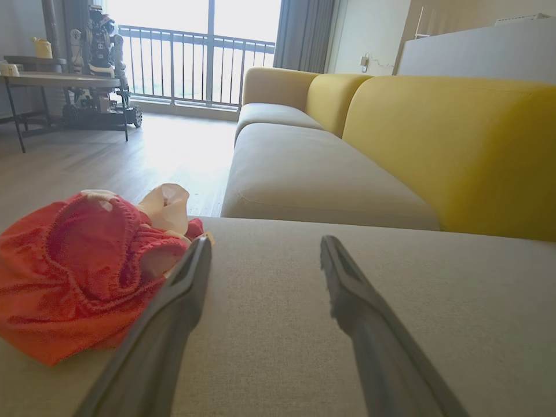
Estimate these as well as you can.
Q1. From the camera's point of view, is the garment at pixel (x=78, y=273) or the table at pixel (x=61, y=81) farther away?
A) the table
B) the garment
A1. A

Q2. How far back from the lens is pixel (x=296, y=264)?
A) 79.2 centimeters
B) 38.5 centimeters
A2. B

Q3. Need depth of pixel (x=153, y=208) from the camera.
A) 33.8 centimeters
B) 67.6 centimeters
A3. A

Q4. I need to know: is pixel (x=170, y=22) nearer the camera than pixel (x=53, y=390) is?
A) Yes
B) No
A4. B

Q5. Looking at this photo, is pixel (x=507, y=321) or pixel (x=86, y=48) farther from where the picture was taken?
A) pixel (x=507, y=321)
B) pixel (x=86, y=48)
A5. B

Q6. the depth at pixel (x=520, y=216)?
A) 126.4 centimeters
B) 220.7 centimeters
C) 72.3 centimeters
A6. C

